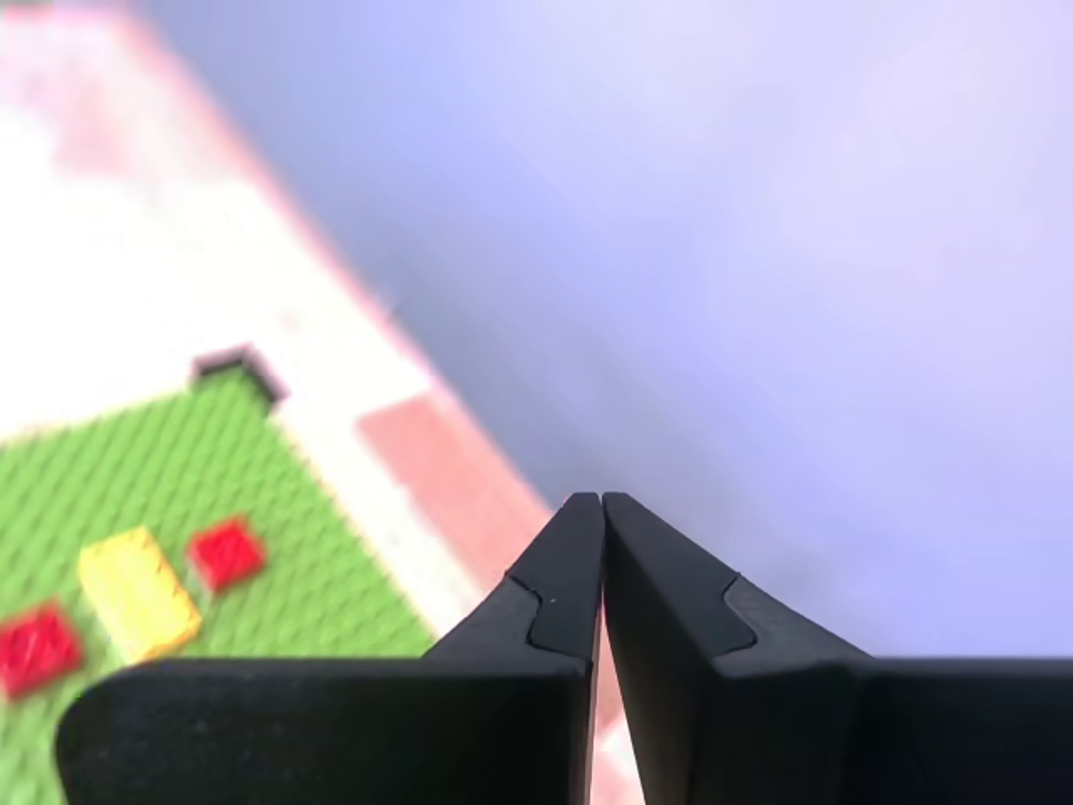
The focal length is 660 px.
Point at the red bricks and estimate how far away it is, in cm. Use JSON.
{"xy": [34, 644], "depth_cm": 31.5}
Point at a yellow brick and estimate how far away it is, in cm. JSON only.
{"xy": [139, 591], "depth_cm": 34.8}
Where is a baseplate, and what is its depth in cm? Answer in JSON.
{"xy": [203, 472], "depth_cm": 42.4}
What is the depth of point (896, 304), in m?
0.78
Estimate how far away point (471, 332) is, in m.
1.25
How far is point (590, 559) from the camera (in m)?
0.08
